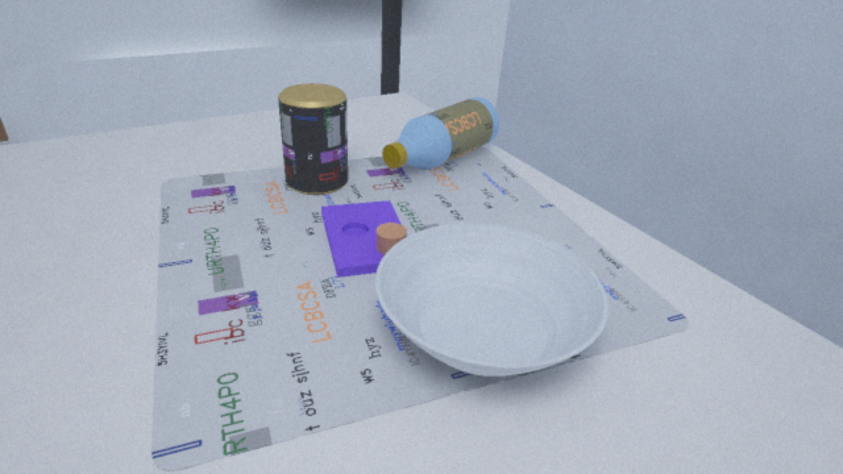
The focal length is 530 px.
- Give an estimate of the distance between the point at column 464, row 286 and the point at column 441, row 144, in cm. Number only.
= 23.9
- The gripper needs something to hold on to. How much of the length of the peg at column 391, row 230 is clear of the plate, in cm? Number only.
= 1.9
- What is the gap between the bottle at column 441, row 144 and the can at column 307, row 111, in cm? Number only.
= 4.2
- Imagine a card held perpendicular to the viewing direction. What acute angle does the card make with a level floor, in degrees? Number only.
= 57
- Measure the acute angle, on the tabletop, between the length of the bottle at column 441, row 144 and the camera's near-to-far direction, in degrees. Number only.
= 38
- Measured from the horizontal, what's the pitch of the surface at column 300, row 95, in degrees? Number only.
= 1
